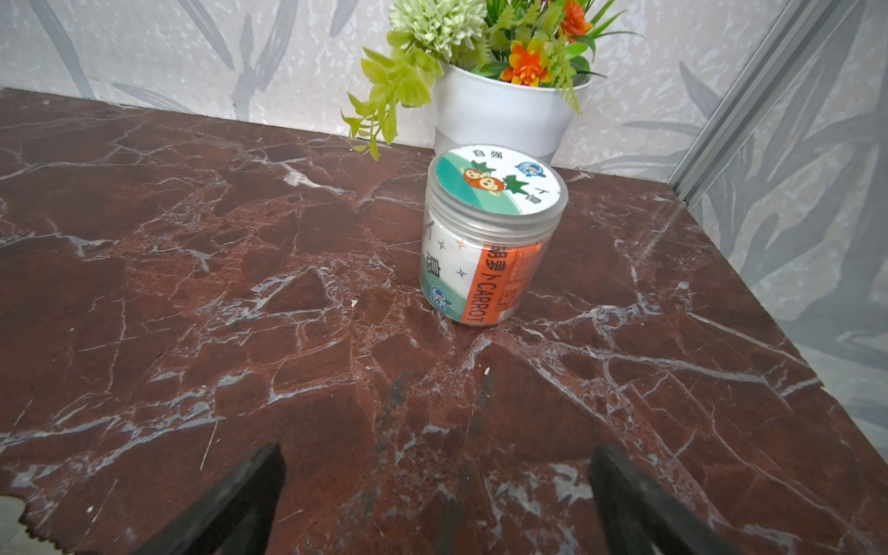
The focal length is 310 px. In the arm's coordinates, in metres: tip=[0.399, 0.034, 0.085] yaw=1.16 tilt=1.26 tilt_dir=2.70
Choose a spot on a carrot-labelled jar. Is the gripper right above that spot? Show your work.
Carrot-labelled jar: at (495, 195)
Spot straight below the gripper: (412, 516)
Offset right in the image ≈ 0.036 m
Offset up in the image ≈ 0.123 m
Image right, in the arm's axes = (cos(yaw), sin(yaw)) = (cos(1.16), sin(1.16)) = (0.399, 0.917)
Image up, in the arm's axes = (-sin(yaw), cos(yaw)) = (-0.917, 0.399)
Move = offset right · image right + offset up · image up = 0.036 · (0.399, 0.917) + 0.123 · (-0.917, 0.399) = (-0.098, 0.082) m
Goal = tip + move = (0.399, 0.034) + (-0.098, 0.082) = (0.301, 0.116) m
Length of the move = √((-0.098)² + 0.082²) = 0.128 m
Lined up (within 0.02 m)? 0.128 ≥ 0.02, so no
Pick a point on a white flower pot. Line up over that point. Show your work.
White flower pot: at (485, 110)
Spot straight below the gripper: (412, 516)
Offset right in the image ≈ 0.039 m
Offset up in the image ≈ 0.207 m
Image right, in the arm's axes = (cos(yaw), sin(yaw)) = (cos(1.16), sin(1.16)) = (0.399, 0.917)
Image up, in the arm's axes = (-sin(yaw), cos(yaw)) = (-0.917, 0.399)
Move = offset right · image right + offset up · image up = 0.039 · (0.399, 0.917) + 0.207 · (-0.917, 0.399) = (-0.174, 0.118) m
Goal = tip + move = (0.399, 0.034) + (-0.174, 0.118) = (0.225, 0.152) m
Length of the move = √((-0.174)² + 0.118²) = 0.210 m
Lined up to begin with (within 0.02 m)? 0.210 ≥ 0.02, so no
